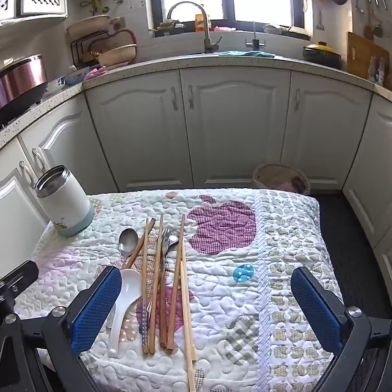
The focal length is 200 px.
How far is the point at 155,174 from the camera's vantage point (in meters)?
1.084

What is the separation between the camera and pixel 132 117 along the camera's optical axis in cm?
85.7

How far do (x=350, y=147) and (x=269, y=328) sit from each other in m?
1.061

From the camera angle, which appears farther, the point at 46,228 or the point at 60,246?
the point at 46,228

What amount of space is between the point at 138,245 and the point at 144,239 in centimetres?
1.5

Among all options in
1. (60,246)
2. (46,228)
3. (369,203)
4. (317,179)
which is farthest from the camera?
(317,179)

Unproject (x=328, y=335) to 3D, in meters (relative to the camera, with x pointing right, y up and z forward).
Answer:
(0.056, -0.057, 0.055)

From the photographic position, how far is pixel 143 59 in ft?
3.631

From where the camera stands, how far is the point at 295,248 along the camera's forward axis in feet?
0.988

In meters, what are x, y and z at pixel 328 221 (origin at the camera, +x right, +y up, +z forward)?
(0.700, -0.125, 0.901)

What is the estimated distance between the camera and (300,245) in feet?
0.996

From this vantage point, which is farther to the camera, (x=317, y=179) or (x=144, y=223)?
(x=317, y=179)

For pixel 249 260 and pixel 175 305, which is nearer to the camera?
pixel 175 305

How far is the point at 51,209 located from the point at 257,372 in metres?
0.441

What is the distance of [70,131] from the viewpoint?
70.2 centimetres

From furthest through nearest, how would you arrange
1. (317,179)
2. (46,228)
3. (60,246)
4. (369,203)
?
(317,179) → (369,203) → (46,228) → (60,246)

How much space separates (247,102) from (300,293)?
0.842 metres

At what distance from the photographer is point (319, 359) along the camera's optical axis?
162mm

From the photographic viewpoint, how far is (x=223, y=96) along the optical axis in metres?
0.773

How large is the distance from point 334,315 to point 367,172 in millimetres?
1115

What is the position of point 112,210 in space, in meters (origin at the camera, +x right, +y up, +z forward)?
(-0.186, -0.029, 0.419)

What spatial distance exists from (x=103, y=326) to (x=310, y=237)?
37.6cm

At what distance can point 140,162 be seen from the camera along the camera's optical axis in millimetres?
1033
